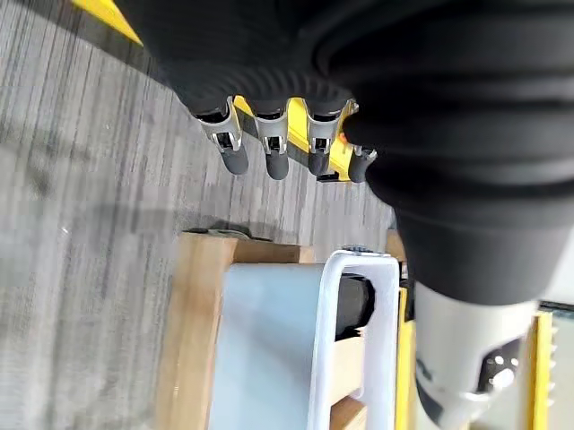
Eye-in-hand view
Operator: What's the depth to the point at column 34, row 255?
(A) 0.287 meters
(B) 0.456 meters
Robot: B
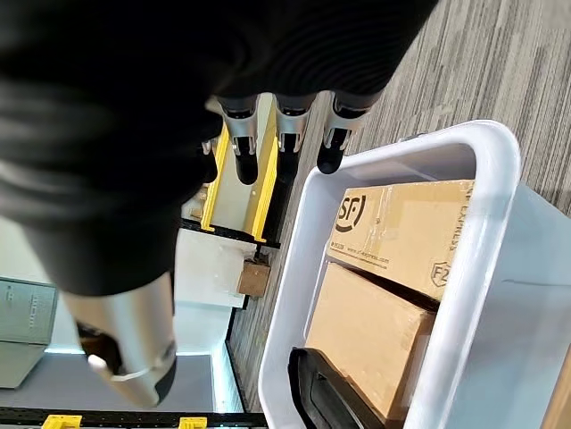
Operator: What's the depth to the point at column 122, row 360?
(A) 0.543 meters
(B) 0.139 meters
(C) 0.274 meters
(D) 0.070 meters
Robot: D
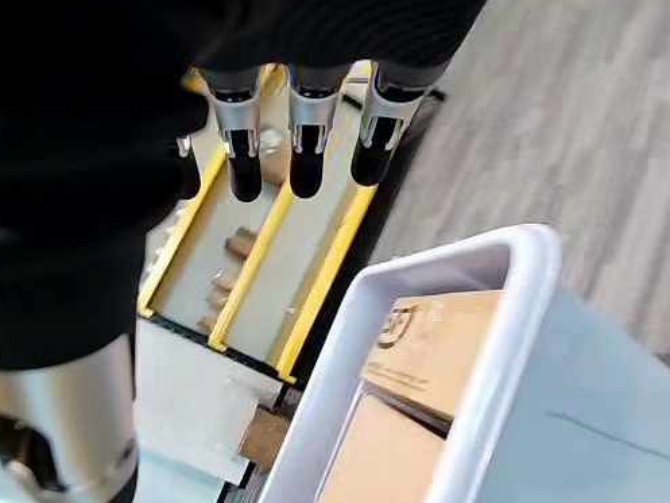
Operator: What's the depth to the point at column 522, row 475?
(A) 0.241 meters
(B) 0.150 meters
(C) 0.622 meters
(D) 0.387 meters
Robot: A
